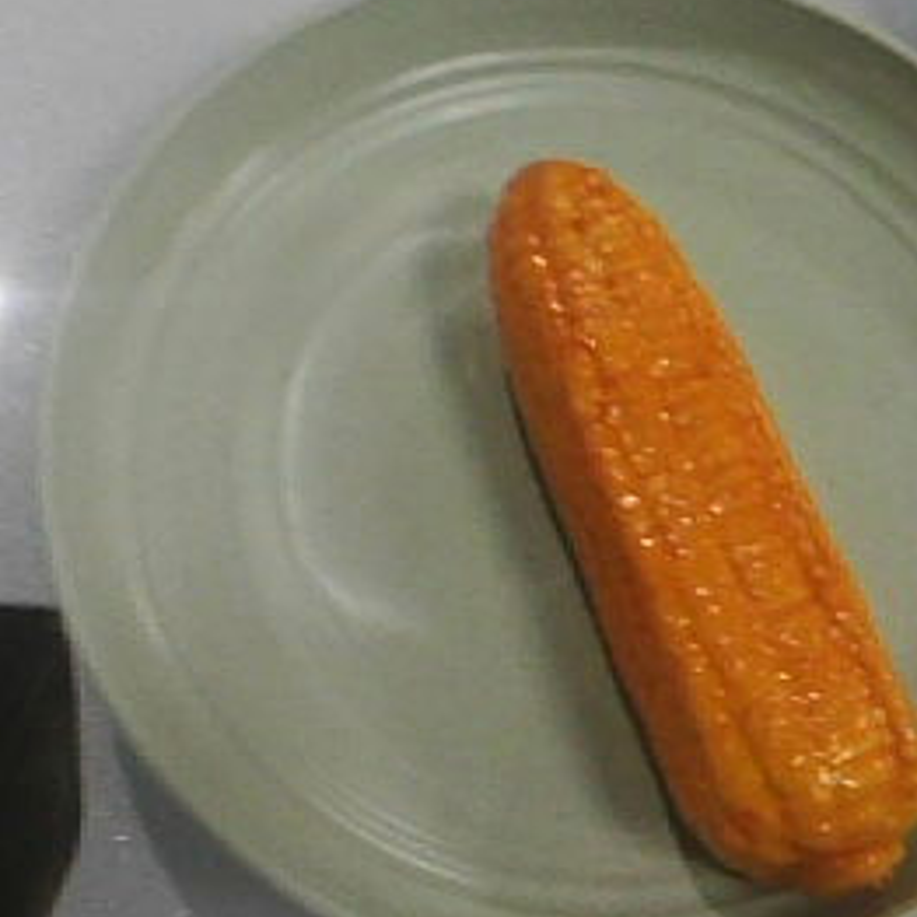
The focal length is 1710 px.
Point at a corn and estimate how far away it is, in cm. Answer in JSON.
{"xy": [775, 715], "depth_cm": 25.9}
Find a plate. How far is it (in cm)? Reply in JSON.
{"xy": [323, 603], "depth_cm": 29.9}
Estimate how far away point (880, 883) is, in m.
0.267
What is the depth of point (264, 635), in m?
0.295
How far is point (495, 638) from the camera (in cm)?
30.0
